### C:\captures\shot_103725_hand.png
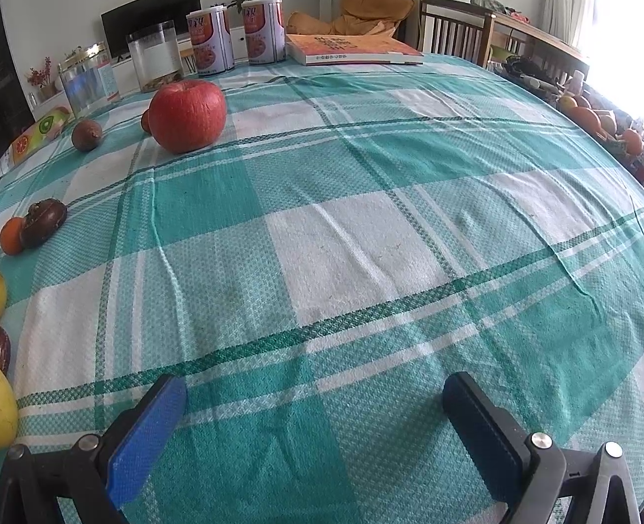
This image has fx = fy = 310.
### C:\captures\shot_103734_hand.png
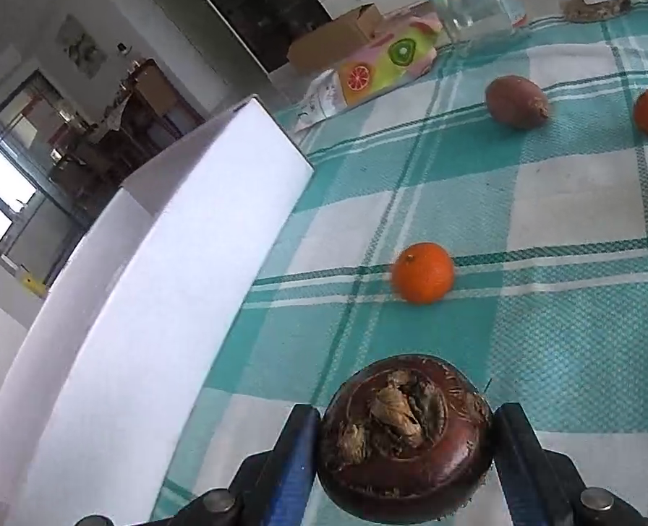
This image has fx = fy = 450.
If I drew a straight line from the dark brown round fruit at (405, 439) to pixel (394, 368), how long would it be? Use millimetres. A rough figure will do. roughly 20 mm
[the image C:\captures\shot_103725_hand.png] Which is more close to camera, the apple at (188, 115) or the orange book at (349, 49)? the apple
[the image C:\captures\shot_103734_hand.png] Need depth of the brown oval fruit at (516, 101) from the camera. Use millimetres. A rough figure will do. roughly 268 mm
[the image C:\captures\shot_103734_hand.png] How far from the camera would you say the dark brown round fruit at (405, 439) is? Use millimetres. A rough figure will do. roughly 96 mm
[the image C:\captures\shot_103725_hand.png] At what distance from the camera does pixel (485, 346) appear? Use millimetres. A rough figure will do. roughly 118 mm
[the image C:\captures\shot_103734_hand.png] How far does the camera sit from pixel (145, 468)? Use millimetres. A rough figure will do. roughly 278 mm
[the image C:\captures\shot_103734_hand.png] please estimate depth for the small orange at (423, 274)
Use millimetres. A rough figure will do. roughly 225 mm
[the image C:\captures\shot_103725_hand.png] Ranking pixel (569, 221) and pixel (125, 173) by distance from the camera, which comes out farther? pixel (125, 173)
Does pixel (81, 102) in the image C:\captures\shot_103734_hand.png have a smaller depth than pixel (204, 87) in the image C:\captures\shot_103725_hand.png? no
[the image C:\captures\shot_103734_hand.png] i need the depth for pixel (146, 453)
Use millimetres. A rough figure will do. roughly 280 mm
